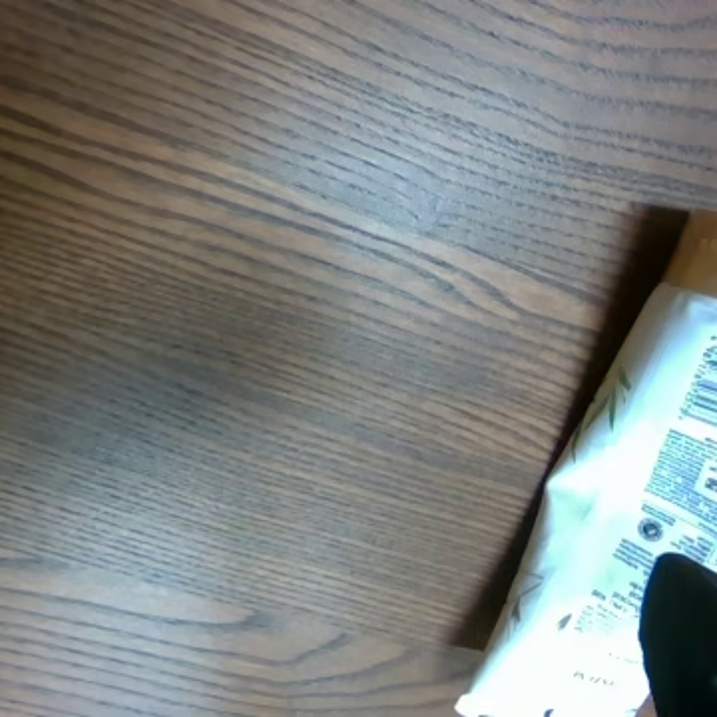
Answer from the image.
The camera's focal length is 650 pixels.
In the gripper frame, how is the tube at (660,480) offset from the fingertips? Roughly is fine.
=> Right 137 mm, down 72 mm and forward 123 mm
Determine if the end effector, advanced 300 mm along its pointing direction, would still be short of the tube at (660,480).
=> No
